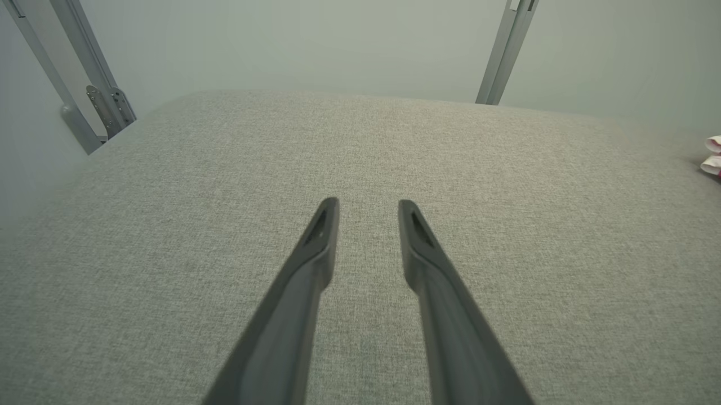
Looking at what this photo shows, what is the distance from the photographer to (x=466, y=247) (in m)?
0.196

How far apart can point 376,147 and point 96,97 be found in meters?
0.694

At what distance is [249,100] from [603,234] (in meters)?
0.393

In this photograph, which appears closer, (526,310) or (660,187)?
(526,310)

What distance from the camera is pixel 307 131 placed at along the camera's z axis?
11.81 inches

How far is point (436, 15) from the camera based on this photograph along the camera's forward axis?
0.553 metres

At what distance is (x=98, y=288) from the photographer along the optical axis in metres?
0.163

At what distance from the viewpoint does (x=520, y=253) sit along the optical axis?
196 millimetres

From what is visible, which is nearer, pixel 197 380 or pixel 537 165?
pixel 197 380

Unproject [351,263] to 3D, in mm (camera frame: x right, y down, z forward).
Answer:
(-5, 44, 183)

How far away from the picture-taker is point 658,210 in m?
0.234

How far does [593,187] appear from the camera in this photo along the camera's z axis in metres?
0.254

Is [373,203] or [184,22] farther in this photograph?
[184,22]

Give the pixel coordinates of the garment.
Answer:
(713, 166)

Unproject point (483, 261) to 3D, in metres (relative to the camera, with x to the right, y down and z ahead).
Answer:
(0.085, 0.044, 0.190)

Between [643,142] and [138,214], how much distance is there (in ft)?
1.779

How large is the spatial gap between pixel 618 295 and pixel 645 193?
0.142m

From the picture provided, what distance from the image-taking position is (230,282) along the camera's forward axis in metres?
0.170
